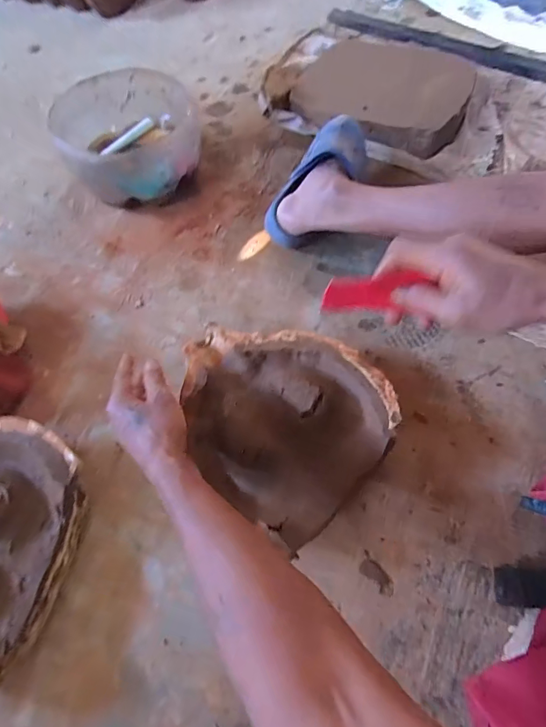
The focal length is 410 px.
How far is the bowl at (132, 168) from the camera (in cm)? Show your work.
Endpoints: (49, 131), (201, 131)
True span ~ 27.4 cm
Span in the image = 201 - 49 = 152 px
Depth = focal length * true span / span in the image = 410 * 27.4 / 152 = 73.9 cm
